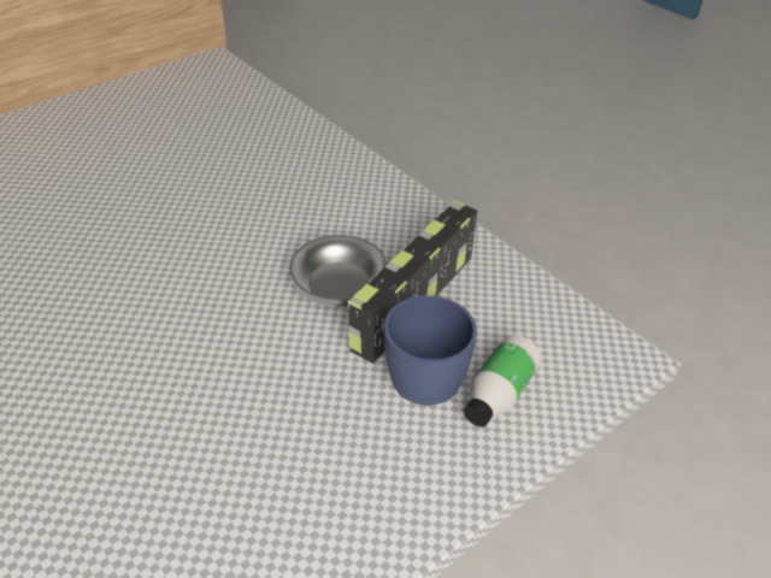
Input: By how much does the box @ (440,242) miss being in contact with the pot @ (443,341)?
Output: about 12 millimetres
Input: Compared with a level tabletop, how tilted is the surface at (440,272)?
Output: about 90 degrees
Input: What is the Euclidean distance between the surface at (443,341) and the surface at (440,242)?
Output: about 125 millimetres
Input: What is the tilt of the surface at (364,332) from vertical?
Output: about 0 degrees
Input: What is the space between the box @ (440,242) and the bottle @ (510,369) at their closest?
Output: about 116 millimetres
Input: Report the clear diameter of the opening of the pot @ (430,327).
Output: about 93 millimetres
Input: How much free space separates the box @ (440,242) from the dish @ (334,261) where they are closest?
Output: about 20 millimetres
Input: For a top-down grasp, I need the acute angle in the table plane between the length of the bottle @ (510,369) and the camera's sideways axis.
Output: about 57 degrees
